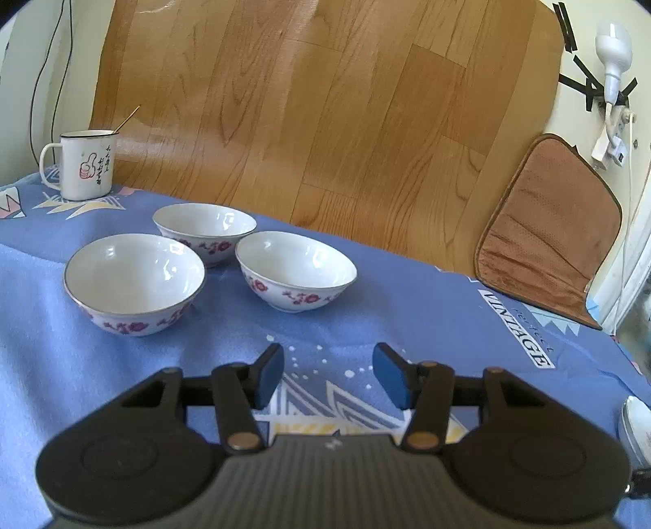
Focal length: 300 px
[request] How far does point 566,297 lie from the point of view of this shot?
a) 0.248 m
b) 0.507 m
c) 1.035 m
[reply] b
[request] How far does point 95,347 lie from the point of view of this shot?
a) 1.213 m
b) 0.132 m
c) 0.276 m
d) 0.579 m
[reply] b
[request] How far does point 397,136 lie from the point of view of this shot?
a) 0.402 m
b) 0.245 m
c) 0.659 m
[reply] a
[request] How far does point 430,138 lie from the point of view of this shot?
a) 1.241 m
b) 0.402 m
c) 0.229 m
d) 0.707 m
[reply] b
[request] How far does point 432,69 lie from the point of view of this shot?
a) 0.345 m
b) 0.178 m
c) 0.669 m
d) 1.296 m
[reply] a
